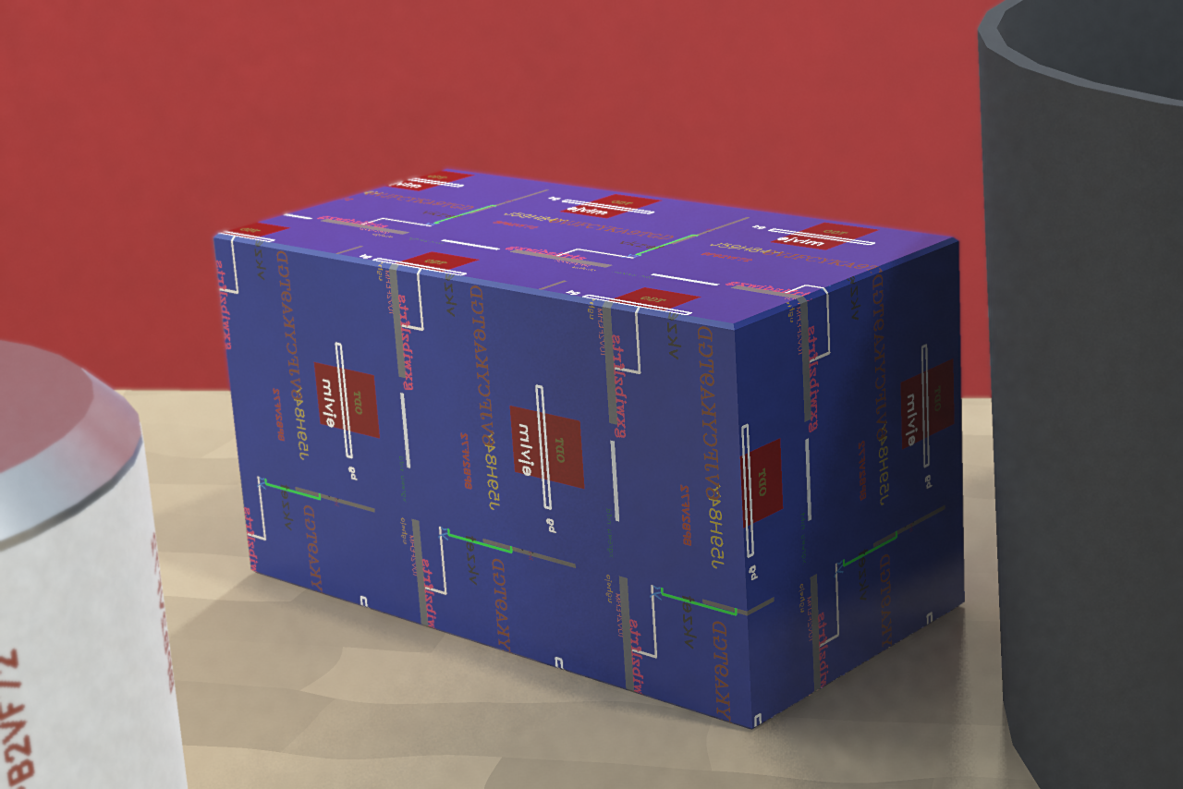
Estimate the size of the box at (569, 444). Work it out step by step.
Real size ≈ 14.5 cm
Edges: (231, 399), (962, 497)
Size in pixels = sqrt((962 - 231)^2 + (497 - 399)^2) = 738 px
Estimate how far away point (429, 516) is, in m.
0.43
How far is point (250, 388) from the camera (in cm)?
46.0
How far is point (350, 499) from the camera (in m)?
0.45
